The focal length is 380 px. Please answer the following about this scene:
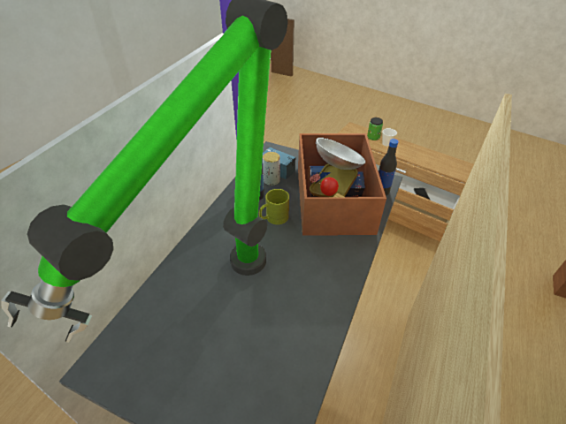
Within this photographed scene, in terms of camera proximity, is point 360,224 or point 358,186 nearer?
point 360,224

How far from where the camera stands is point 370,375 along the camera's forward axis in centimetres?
191.1

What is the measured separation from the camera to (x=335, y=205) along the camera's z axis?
123.8 centimetres

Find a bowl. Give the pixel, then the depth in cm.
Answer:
[340, 152], 146.8 cm

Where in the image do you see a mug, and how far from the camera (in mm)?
[276, 210], 1323 mm

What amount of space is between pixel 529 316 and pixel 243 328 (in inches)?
73.24

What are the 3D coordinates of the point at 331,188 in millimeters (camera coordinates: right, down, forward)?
(164, -80, 1308)

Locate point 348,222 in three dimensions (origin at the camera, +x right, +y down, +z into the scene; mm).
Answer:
(222, 34, 1292)

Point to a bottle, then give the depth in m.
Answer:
[388,166], 1.390 m

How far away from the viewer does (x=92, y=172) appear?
108.5 cm

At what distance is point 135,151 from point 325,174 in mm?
882

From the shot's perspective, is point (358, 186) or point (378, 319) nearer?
point (358, 186)

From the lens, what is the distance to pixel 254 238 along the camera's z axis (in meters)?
1.108

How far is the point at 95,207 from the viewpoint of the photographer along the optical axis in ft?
2.009

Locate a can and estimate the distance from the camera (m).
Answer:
(271,168), 1.463 m

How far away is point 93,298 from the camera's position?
1239 millimetres

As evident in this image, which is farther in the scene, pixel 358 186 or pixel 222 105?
pixel 222 105

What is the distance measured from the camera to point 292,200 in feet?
4.799

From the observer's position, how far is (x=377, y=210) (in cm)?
125.7

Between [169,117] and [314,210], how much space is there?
0.671m

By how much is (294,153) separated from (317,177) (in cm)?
34.1
